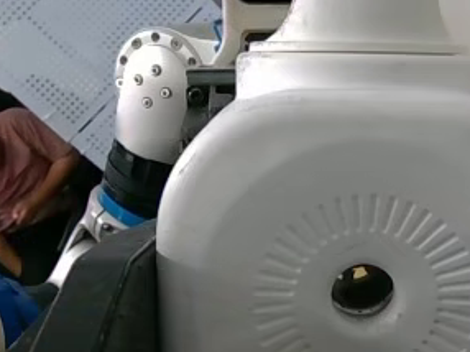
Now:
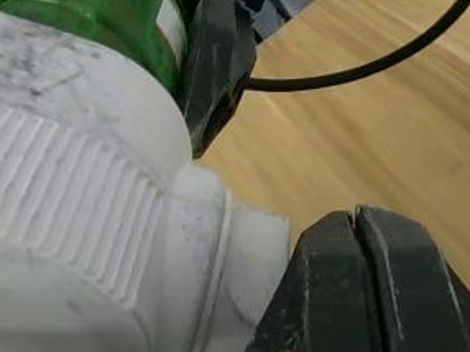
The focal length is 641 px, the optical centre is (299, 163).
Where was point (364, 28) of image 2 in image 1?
out of view
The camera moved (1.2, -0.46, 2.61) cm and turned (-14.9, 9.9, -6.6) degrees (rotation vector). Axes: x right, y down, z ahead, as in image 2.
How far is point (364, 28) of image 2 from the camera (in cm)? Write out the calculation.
Match in image 1: out of view, so can't triangulate
Depth by eye ≈ 68.4 cm
